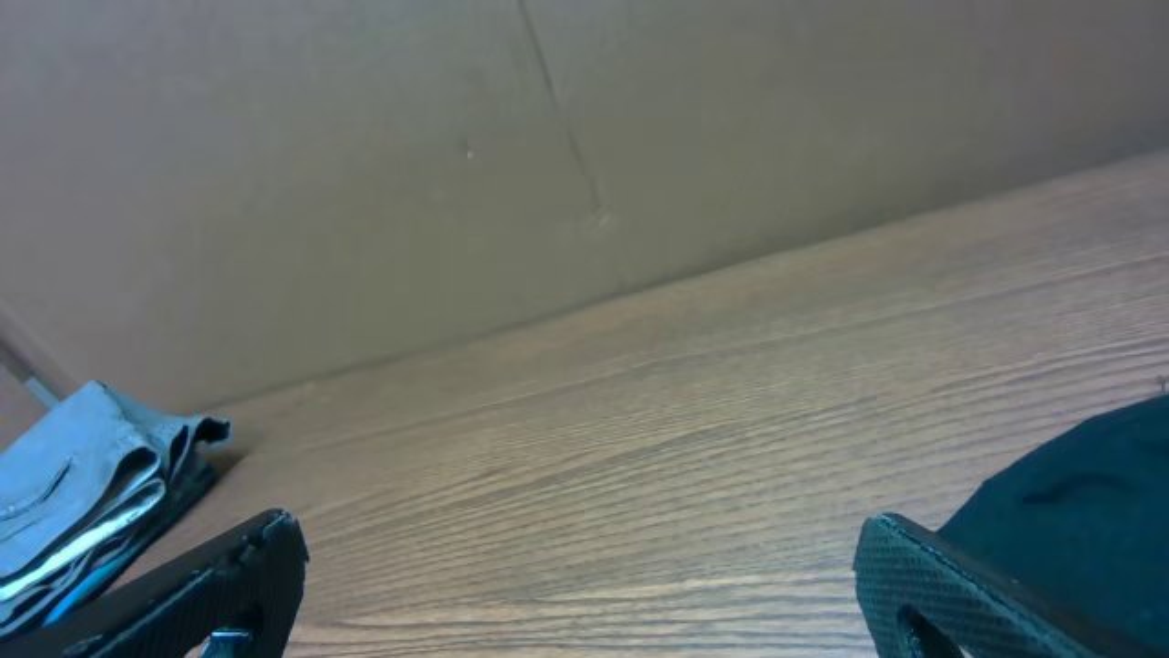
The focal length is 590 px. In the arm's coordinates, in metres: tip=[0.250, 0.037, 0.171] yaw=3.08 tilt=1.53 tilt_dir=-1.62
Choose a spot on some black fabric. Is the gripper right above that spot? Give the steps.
Black fabric: at (1062, 521)
Spot straight below the gripper: below the image
Offset right in the image ≈ 0.152 m
Offset up in the image ≈ 0.117 m
Image right, in the arm's axes = (cos(yaw), sin(yaw)) = (cos(3.08), sin(3.08)) = (-0.998, 0.062)
Image up, in the arm's axes = (-sin(yaw), cos(yaw)) = (-0.062, -0.998)
Move = offset right × image right + offset up × image up = 0.152 × (-0.998, 0.062) + 0.117 × (-0.062, -0.998) = (-0.159, -0.107) m
Goal = tip + move = (0.250, 0.037) + (-0.159, -0.107) = (0.091, -0.070) m
Length of the move = √((-0.159)² + (-0.107)²) = 0.192 m
Lined up (within 0.02 m)? 0.192 ≥ 0.02, so no
